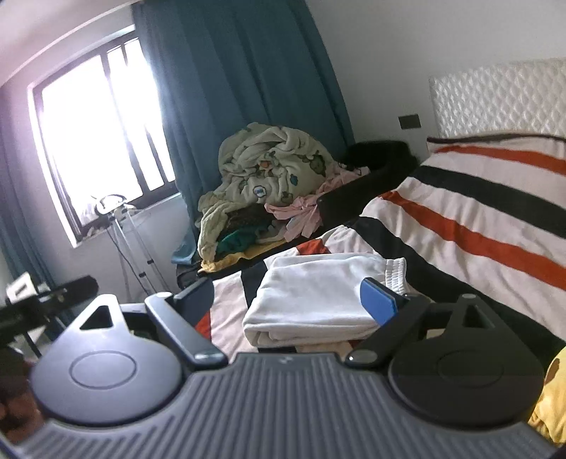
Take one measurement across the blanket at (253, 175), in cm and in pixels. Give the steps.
Real span ≈ 82.6 cm
Edge pixels: (201, 212), (311, 136)
Span in pixels = √((311 − 201)² + (212 − 136)²) = 134 px
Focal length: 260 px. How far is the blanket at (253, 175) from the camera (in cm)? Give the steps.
Distance = focal length × real span ÷ span in pixels = 260 × 82.6 ÷ 134 = 160.3 cm
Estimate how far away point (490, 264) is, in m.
0.477
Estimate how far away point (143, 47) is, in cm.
139.8
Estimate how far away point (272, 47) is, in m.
1.697
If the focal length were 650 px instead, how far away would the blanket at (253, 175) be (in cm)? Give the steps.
Distance = focal length × real span ÷ span in pixels = 650 × 82.6 ÷ 134 = 400.7 cm
